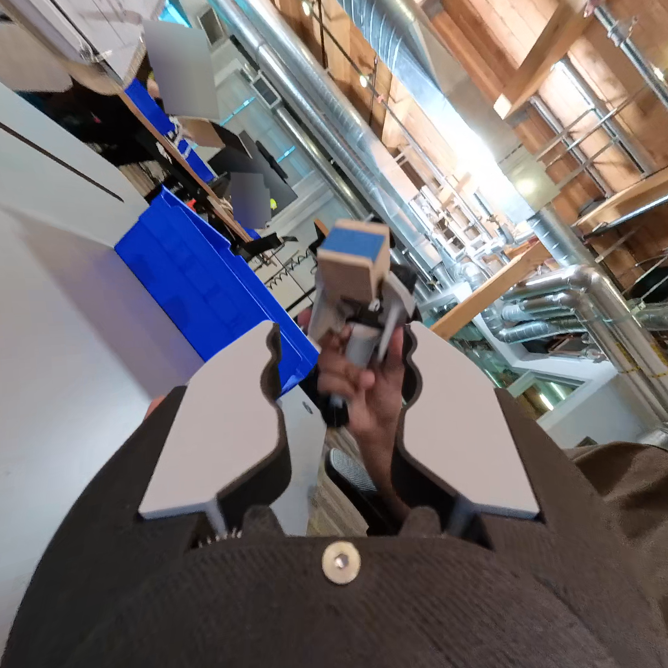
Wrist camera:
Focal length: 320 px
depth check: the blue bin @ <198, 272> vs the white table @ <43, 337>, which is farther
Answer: the blue bin
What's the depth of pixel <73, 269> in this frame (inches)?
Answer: 12.4 inches
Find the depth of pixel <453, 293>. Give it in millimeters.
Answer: 4508 millimeters
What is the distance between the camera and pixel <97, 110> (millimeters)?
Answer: 2089 millimeters
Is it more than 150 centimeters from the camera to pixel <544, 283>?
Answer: yep
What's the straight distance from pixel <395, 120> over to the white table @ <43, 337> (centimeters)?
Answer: 510.2 centimeters
